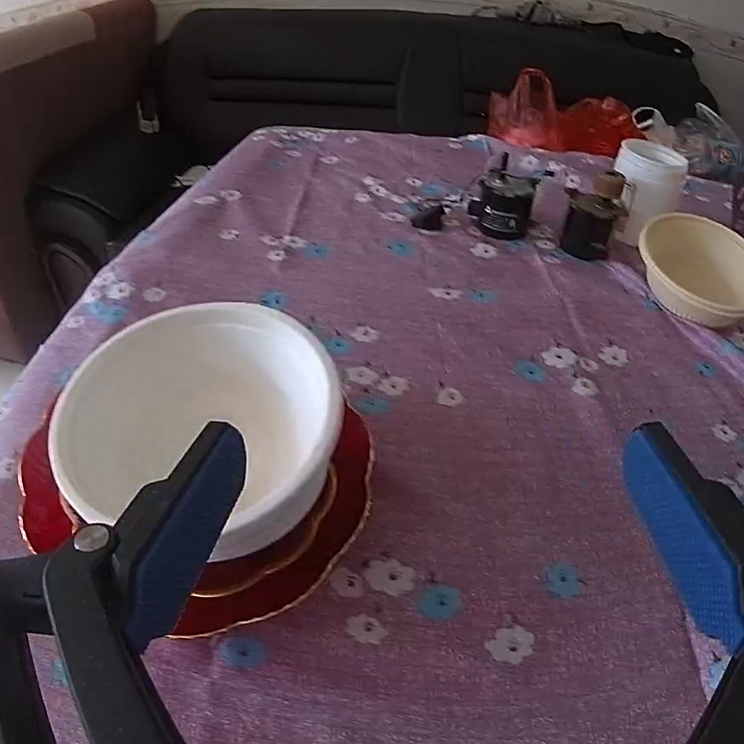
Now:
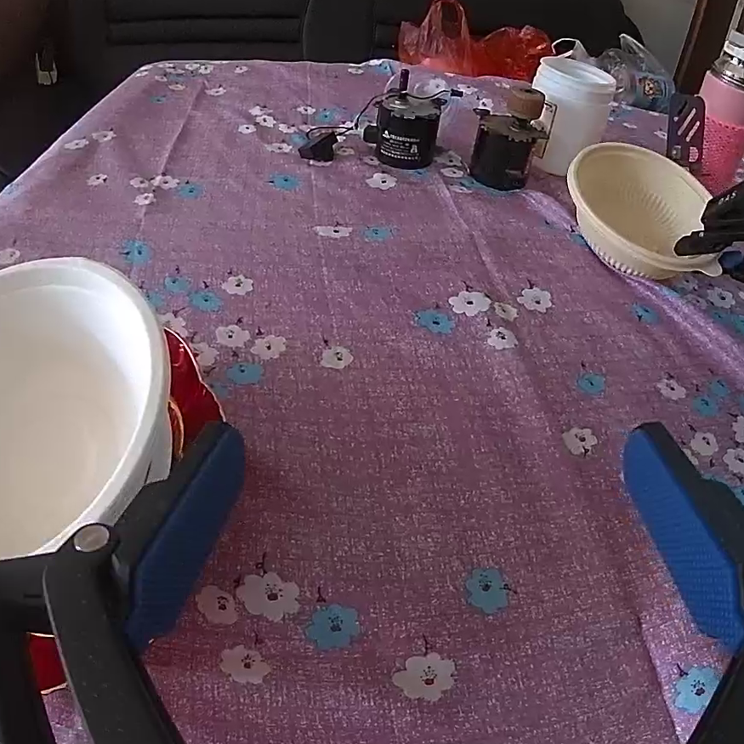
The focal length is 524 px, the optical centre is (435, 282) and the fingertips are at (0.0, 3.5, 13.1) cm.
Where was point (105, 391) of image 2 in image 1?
[270, 413]
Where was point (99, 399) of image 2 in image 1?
[263, 419]
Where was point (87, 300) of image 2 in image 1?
[260, 338]
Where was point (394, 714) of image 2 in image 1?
[482, 673]
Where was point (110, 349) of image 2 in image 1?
[279, 379]
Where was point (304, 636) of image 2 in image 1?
[416, 608]
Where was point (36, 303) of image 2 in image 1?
[213, 338]
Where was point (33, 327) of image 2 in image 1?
[208, 357]
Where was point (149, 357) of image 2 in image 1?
[326, 388]
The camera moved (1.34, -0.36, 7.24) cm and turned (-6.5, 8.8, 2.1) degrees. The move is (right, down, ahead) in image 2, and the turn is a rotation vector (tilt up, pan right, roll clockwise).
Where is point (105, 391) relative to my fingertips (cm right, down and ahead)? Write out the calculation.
Match in image 1: (270, 413)
Lens distortion: too large to triangulate
Estimated depth ≈ 19.5 cm
Right of the camera ≈ -14.6 cm
Down from the camera ≈ 4.8 cm
From the fingertips = (right, down, depth) − fingertips = (-14.6, 4.8, 19.5) − (0.0, 3.5, 13.1) = (-14.6, 1.3, 6.4) cm
Is that point where the fingertips would close? no
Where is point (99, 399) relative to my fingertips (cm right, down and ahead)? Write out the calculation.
Match in image 1: (263, 419)
Lens distortion: too large to triangulate
Estimated depth ≈ 19.7 cm
Right of the camera ≈ -15.2 cm
Down from the camera ≈ 5.3 cm
From the fingertips = (right, down, depth) − fingertips = (-15.2, 5.3, 19.7) − (0.0, 3.5, 13.1) = (-15.2, 1.8, 6.6) cm
Is that point where the fingertips would close? no
